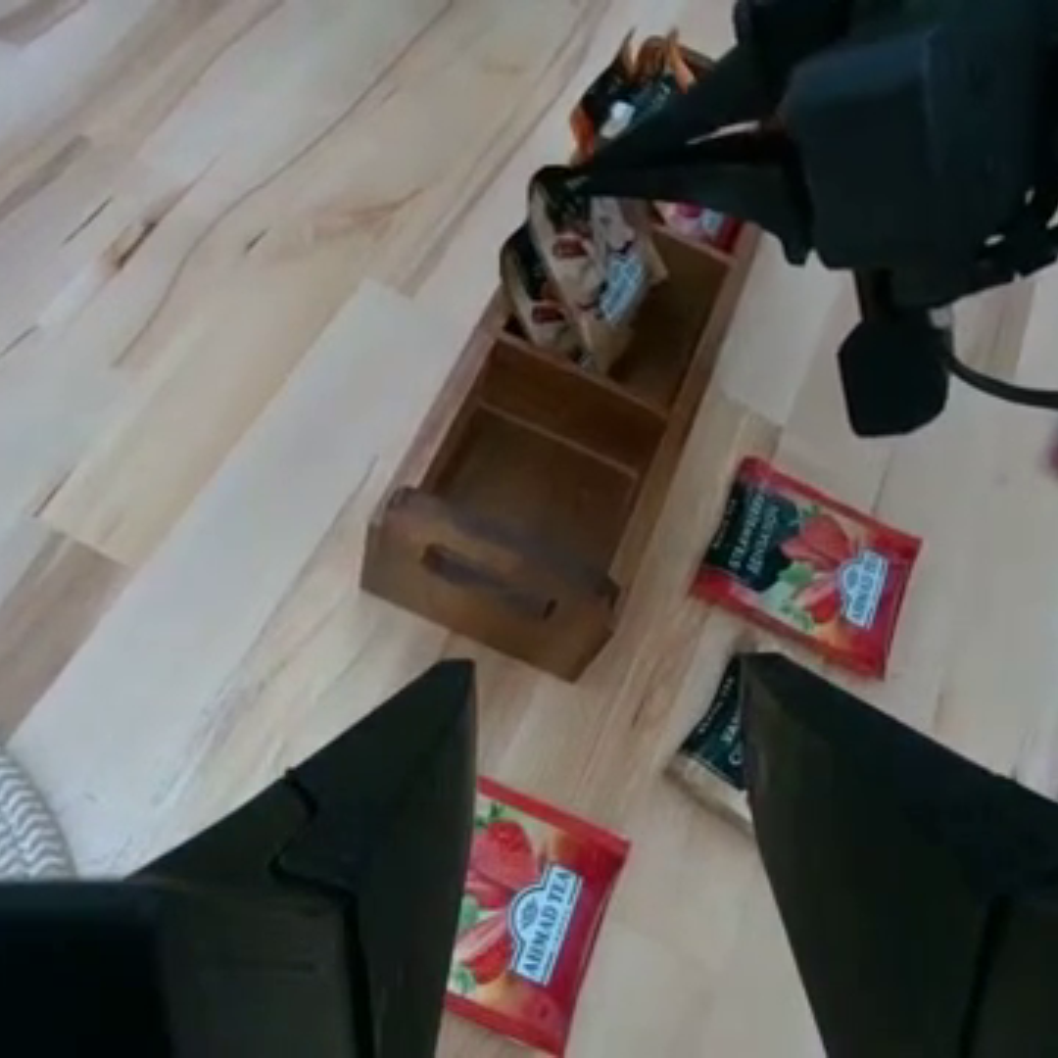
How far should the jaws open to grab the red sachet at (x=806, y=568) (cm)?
7.2 cm.
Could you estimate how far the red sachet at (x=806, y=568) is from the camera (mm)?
350 mm.
